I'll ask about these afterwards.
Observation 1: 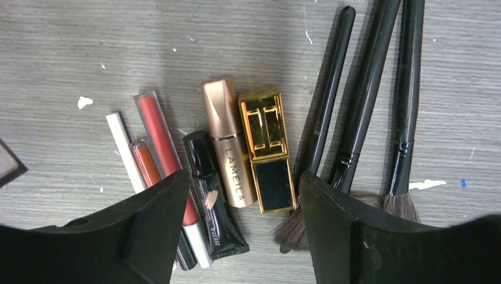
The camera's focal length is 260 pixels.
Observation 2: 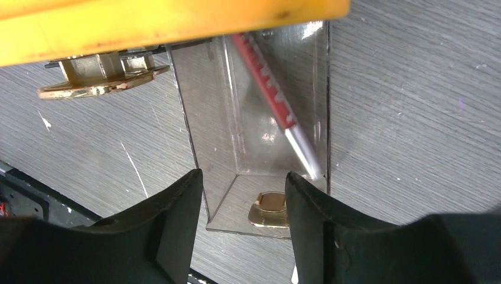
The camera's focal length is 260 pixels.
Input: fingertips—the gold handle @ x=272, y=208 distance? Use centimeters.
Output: 4.8 cm
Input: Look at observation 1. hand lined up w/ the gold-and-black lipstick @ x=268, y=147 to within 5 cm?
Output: yes
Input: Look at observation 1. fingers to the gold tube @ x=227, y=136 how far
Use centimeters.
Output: 2.5 cm
